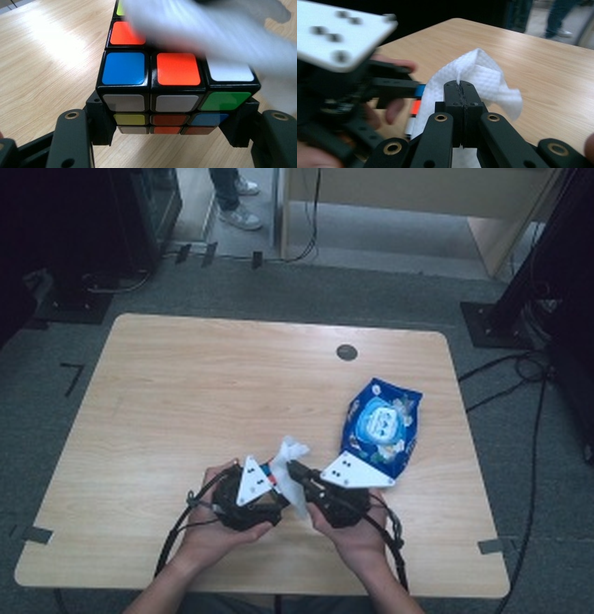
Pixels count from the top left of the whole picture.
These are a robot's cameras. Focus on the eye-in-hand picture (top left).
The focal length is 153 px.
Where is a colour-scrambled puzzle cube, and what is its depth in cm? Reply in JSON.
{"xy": [175, 70], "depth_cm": 6.4}
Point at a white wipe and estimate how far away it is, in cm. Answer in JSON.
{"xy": [216, 34], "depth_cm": 6.1}
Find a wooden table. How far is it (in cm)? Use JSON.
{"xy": [45, 70], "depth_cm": 21.6}
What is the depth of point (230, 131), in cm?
7.9
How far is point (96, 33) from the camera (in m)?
0.261
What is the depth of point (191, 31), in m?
0.061
